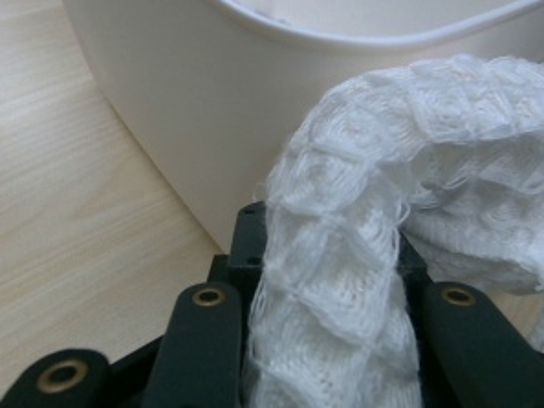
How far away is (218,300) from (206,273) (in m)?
0.148

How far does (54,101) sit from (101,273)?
15.4cm

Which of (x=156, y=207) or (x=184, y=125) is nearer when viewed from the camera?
(x=184, y=125)

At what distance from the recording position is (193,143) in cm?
17.2

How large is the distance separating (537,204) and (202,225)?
0.174 m

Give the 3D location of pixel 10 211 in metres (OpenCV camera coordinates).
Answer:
(-0.153, 0.004, 0.233)

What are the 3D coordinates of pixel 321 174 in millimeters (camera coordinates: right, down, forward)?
(9, -6, 75)

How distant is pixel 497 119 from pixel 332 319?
0.175 ft

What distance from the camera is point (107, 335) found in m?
0.194

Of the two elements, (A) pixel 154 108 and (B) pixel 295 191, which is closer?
(B) pixel 295 191

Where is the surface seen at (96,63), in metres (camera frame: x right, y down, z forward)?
(-0.110, -0.088, 0.248)

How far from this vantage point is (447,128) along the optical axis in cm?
7.8

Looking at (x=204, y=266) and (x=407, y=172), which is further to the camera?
(x=204, y=266)

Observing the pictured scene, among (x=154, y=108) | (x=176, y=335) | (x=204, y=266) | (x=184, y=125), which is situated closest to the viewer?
(x=176, y=335)

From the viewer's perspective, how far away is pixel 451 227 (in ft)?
0.324

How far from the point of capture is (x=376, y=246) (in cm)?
7.1

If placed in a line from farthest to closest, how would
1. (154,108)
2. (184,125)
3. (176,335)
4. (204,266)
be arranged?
(204,266) → (154,108) → (184,125) → (176,335)

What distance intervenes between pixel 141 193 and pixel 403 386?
0.211m

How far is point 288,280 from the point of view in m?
0.070

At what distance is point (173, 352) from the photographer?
6.0 centimetres

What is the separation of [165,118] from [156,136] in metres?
0.031

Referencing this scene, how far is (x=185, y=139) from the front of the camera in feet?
0.587

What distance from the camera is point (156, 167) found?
0.852 feet
